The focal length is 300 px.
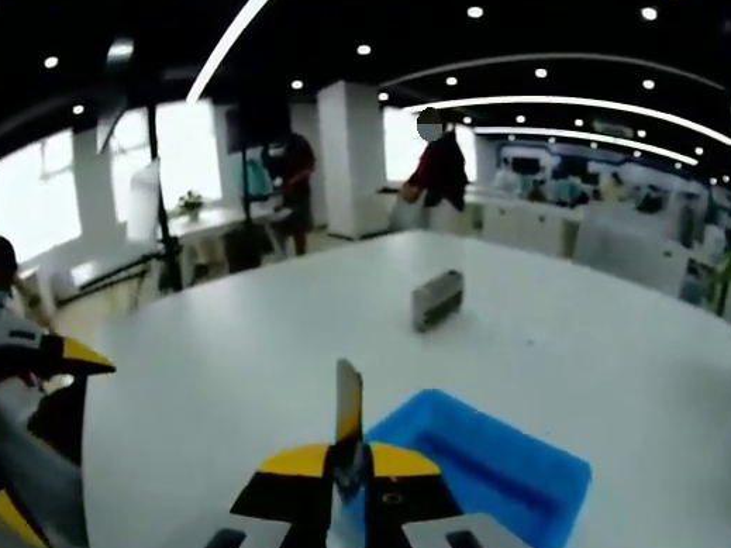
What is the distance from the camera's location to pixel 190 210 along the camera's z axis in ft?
9.302

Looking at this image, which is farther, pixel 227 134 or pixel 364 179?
pixel 364 179

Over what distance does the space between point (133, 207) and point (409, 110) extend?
5314mm

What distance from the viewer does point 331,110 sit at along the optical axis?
3.742m

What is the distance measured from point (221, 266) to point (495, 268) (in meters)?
2.604

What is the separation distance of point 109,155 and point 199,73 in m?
1.730

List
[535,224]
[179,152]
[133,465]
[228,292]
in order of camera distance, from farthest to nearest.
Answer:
1. [179,152]
2. [535,224]
3. [228,292]
4. [133,465]

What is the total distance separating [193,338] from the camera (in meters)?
0.442

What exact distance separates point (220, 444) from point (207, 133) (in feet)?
15.340

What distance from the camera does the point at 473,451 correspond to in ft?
0.713

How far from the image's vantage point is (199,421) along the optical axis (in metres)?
0.265

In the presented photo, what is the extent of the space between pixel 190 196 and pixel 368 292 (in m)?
3.171

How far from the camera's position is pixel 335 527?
166mm

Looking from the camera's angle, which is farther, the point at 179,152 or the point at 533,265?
the point at 179,152

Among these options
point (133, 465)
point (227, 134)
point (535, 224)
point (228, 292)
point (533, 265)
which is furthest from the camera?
point (535, 224)

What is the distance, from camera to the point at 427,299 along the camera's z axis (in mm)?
433

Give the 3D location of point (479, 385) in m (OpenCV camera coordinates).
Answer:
(0.140, 0.132, 0.326)

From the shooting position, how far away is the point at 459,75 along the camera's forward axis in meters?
3.601

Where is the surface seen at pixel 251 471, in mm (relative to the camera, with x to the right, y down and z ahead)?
(-102, 178, 214)

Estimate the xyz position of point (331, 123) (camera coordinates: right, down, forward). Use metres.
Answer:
(-0.445, -2.139, 3.825)

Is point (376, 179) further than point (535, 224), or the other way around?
point (376, 179)

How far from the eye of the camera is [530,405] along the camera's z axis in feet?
0.926

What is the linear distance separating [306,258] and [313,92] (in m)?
4.324
